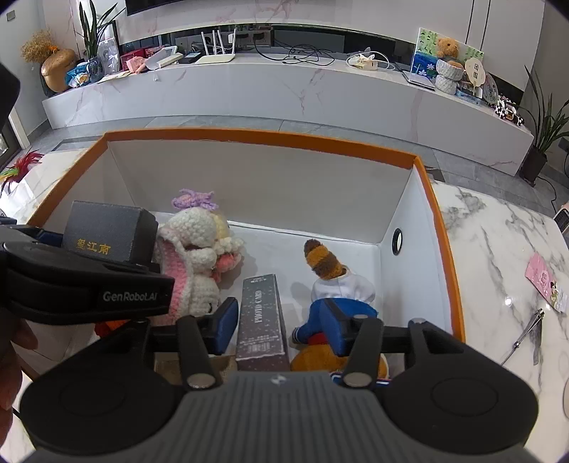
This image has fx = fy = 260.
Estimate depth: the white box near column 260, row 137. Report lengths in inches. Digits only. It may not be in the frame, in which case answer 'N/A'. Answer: 7.7
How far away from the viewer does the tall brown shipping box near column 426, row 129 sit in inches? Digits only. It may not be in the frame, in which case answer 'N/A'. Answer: N/A
